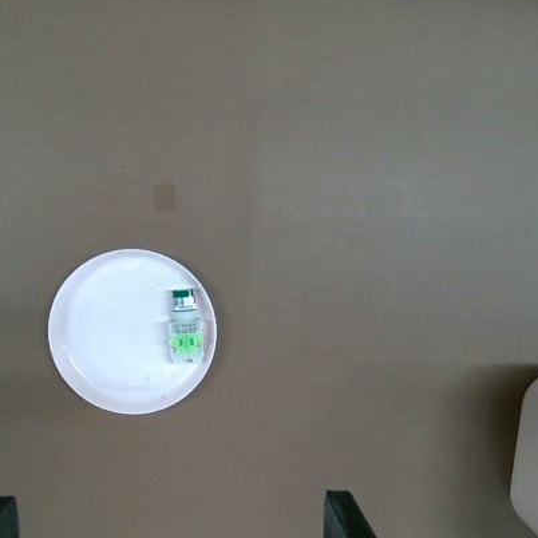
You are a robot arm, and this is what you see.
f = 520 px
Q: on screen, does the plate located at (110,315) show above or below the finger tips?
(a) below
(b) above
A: (b)
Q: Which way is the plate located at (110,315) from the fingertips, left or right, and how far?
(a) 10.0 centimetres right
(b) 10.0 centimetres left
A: (b)
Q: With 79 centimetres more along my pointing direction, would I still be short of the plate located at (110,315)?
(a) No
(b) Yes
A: (a)
